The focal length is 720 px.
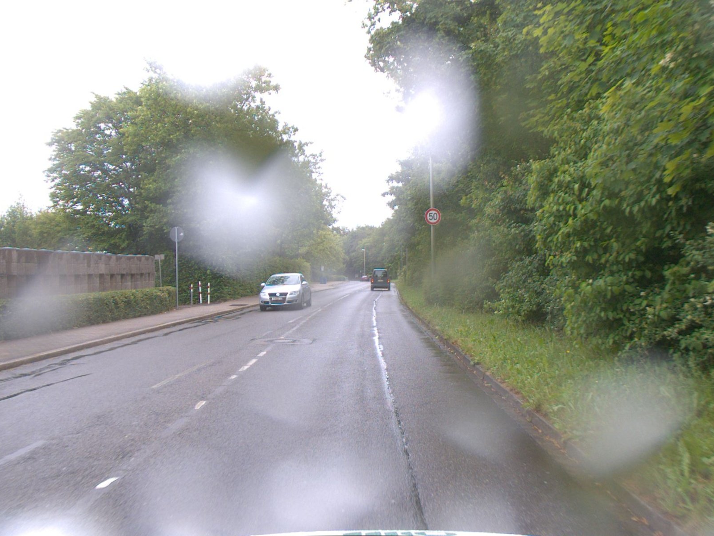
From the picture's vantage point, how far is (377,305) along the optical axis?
2669 cm

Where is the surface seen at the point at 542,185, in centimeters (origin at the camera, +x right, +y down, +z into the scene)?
(241, -102, 934)

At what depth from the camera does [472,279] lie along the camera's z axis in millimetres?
18057

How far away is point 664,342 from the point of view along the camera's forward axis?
25.3 ft

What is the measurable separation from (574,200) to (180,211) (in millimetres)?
29519

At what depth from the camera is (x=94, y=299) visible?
20711mm

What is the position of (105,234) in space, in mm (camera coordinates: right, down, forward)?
(-14098, -1791, 40516)

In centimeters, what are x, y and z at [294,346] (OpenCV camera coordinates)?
(-124, 150, 1437)

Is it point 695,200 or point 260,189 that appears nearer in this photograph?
point 695,200

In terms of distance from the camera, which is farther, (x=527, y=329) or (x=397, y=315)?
(x=397, y=315)

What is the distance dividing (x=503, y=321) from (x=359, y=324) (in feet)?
19.8

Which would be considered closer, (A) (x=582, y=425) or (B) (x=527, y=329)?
(A) (x=582, y=425)

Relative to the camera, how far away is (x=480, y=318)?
16.3 m

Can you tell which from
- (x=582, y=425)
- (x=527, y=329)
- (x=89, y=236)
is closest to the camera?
(x=582, y=425)

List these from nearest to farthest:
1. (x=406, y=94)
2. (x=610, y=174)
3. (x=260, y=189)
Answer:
(x=610, y=174) < (x=406, y=94) < (x=260, y=189)

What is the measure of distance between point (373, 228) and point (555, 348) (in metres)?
16.6

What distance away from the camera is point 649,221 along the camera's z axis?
810cm

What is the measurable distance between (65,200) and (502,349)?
35473 millimetres

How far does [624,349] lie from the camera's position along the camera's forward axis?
8.67 m

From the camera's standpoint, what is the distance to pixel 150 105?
35536 mm

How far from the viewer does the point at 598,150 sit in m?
8.55

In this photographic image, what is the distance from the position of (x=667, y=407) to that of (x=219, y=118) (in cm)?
3144

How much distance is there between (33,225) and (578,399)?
44778mm
